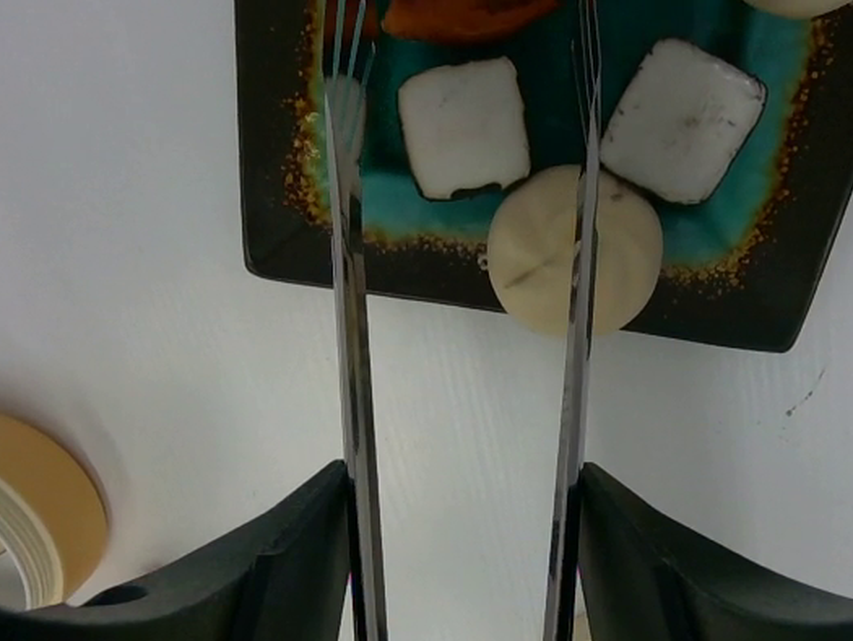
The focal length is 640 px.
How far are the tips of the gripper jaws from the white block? ~11.7 centimeters
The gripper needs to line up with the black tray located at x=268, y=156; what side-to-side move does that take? Left by 7.0 centimeters
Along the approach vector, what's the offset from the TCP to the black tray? ~12.9 centimeters
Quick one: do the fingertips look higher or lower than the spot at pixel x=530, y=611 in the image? Higher
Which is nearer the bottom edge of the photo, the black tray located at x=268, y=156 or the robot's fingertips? The robot's fingertips
